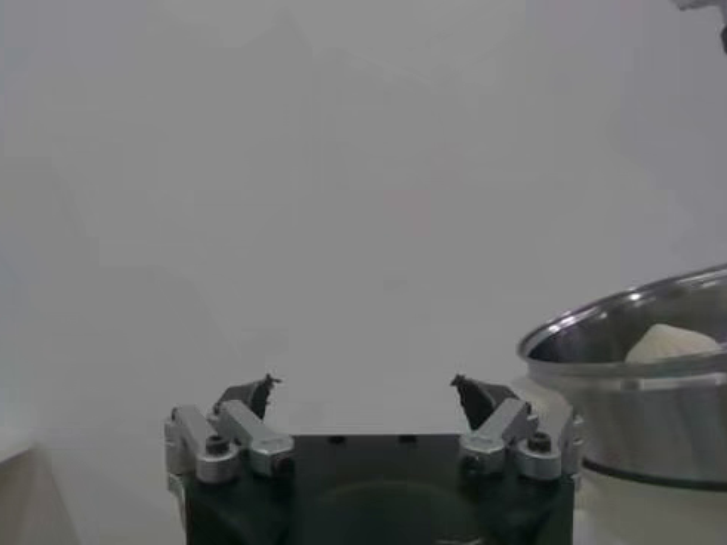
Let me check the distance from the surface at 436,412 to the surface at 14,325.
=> 60.1 cm
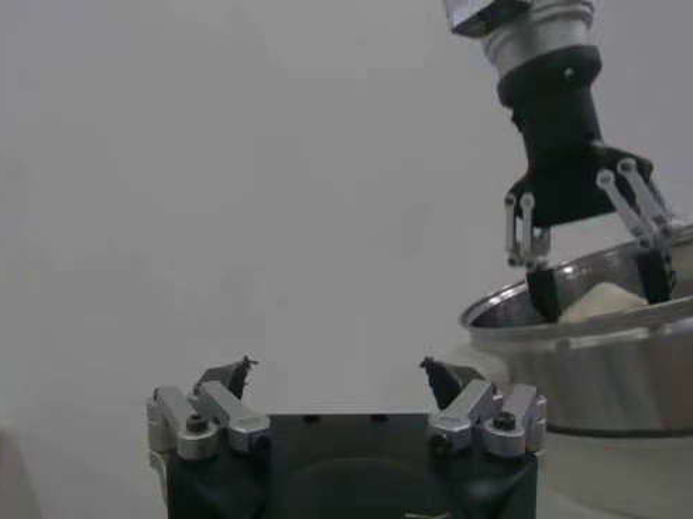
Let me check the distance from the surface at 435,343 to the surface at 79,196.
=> 54.8 cm
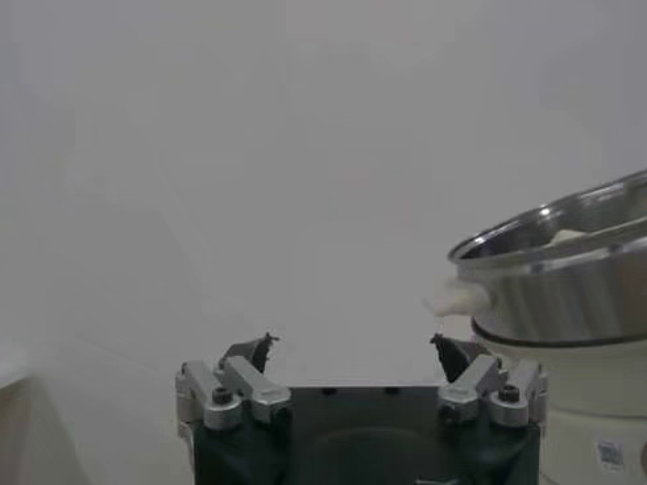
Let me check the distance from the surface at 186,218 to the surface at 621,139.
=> 70.2 cm
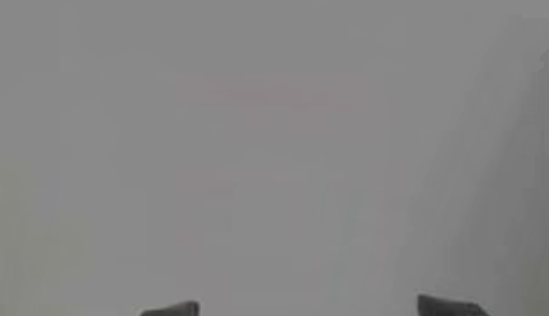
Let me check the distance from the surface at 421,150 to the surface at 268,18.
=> 20.3 cm
